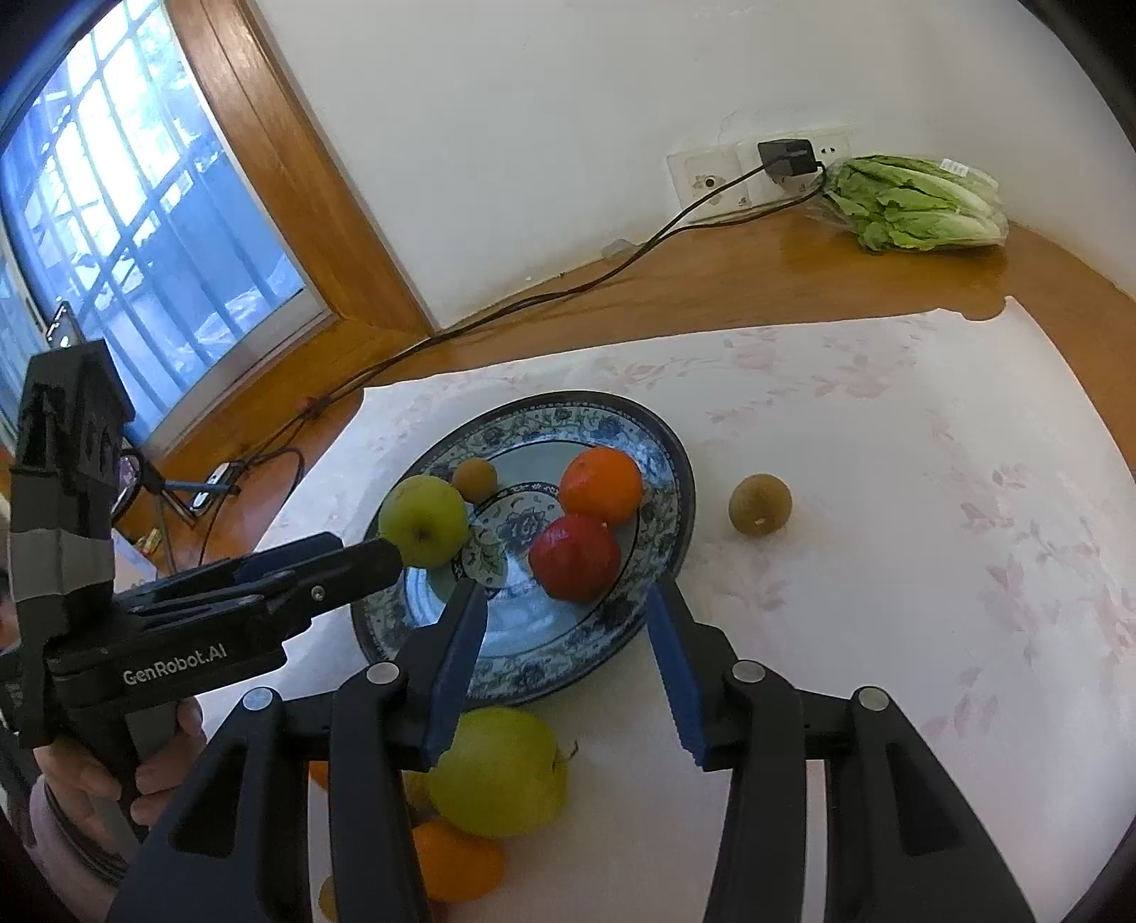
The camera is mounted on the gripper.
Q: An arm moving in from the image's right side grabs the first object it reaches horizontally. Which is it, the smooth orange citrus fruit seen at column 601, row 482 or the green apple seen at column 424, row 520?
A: the smooth orange citrus fruit
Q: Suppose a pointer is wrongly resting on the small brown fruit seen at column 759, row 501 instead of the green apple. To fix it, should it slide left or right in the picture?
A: left
